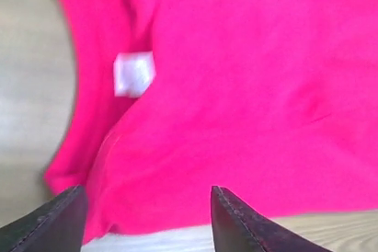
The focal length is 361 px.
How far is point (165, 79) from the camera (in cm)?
26.6
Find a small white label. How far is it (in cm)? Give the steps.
Location: (133, 74)
Opposite edges: (134, 52), (134, 97)
Span in pixels = 97 - 52 = 45 px
Actual span ~ 3.4 cm
Distance from the camera = focal length * actual span / span in pixels = 361 * 3.4 / 45 = 27.3 cm
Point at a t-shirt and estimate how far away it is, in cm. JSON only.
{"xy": [280, 85], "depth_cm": 32.7}
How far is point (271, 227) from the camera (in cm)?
9.8
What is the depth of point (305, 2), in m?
0.34
